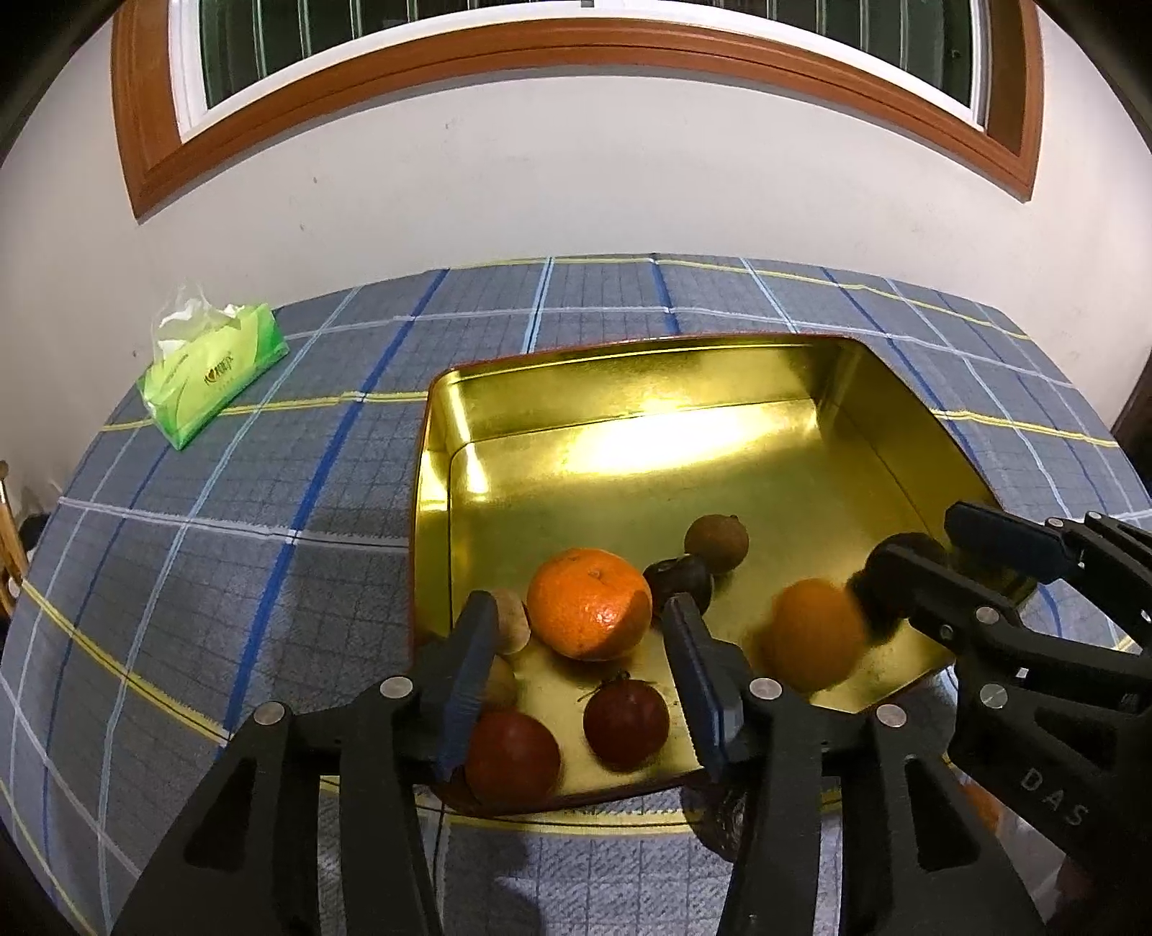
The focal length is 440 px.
camera depth of the green tissue pack: 24.6cm
required jaw opening for the orange near (590, 605): 4.1cm
the orange near (590, 605) → the green tissue pack near (209, 352) length: 34.6cm
